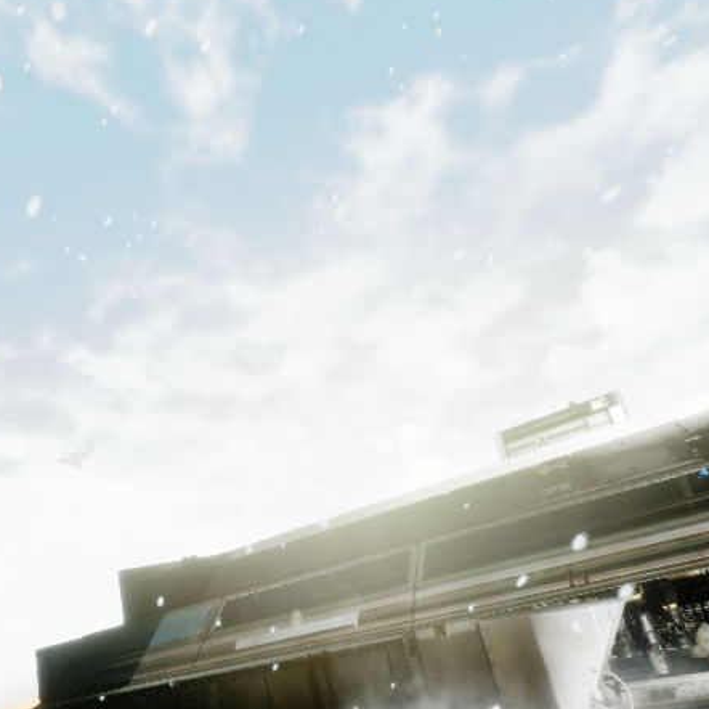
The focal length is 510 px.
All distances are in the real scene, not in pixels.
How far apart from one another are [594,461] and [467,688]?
368 centimetres

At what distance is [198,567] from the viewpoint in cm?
1084

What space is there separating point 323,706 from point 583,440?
5.29 m

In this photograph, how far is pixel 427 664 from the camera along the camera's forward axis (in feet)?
17.5

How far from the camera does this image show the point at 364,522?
887cm

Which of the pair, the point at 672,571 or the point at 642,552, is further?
the point at 642,552

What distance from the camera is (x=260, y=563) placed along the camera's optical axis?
30.9ft

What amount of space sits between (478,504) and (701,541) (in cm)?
334

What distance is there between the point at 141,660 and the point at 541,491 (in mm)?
6798

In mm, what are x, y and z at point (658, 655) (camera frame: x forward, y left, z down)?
(9481, -6085, 6098)

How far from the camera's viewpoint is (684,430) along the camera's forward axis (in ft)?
22.6

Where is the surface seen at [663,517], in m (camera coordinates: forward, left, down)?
(10.49, -6.60, 3.58)

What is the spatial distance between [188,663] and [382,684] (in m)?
3.41

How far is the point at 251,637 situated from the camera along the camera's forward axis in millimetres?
6812

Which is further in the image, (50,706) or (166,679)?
(50,706)

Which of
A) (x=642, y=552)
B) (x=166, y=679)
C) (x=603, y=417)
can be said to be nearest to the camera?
(x=642, y=552)

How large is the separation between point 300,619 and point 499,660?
299 cm

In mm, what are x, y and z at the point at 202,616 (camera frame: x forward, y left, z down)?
(7839, 2448, 4296)

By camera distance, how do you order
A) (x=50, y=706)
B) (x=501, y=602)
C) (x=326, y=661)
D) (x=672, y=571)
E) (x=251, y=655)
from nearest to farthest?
(x=672, y=571)
(x=501, y=602)
(x=326, y=661)
(x=251, y=655)
(x=50, y=706)

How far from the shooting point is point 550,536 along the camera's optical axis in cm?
1125

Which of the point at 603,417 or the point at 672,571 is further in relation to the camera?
the point at 603,417

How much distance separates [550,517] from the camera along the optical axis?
11.0 m

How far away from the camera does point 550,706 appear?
4.22 m
